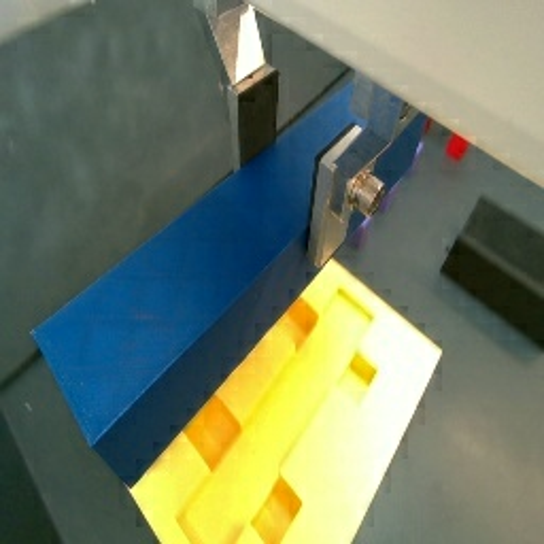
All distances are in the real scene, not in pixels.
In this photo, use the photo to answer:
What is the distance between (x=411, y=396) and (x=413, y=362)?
2.4cm

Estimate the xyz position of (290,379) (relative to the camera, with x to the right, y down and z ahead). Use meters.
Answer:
(0.021, 0.066, 0.281)

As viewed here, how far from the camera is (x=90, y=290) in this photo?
0.105m

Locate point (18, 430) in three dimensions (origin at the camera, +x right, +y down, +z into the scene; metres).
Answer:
(-0.230, 0.109, 0.307)

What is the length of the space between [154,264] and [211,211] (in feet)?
0.092

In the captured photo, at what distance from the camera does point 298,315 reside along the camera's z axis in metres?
0.313

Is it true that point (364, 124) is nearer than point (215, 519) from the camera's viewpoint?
Yes

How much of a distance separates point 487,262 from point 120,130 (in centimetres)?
41.7

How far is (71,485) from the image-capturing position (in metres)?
0.285

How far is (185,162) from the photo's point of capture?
424 millimetres

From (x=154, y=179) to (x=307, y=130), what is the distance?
0.961 feet

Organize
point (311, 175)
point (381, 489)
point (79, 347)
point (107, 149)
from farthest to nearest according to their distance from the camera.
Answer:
point (107, 149)
point (381, 489)
point (311, 175)
point (79, 347)

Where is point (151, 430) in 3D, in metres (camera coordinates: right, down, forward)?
(-0.034, 0.035, 0.100)

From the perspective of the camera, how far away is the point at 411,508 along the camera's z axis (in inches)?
10.97

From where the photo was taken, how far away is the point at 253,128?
13.7 centimetres

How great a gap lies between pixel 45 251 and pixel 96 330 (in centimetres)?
30.3

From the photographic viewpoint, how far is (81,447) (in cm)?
30.0

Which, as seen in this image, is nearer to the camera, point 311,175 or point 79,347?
point 79,347

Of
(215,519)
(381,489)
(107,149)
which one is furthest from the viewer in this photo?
(107,149)

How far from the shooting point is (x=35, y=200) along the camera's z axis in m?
0.337

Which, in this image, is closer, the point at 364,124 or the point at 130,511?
the point at 364,124

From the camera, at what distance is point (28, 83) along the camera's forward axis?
33.0cm

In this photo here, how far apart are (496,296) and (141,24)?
464 mm
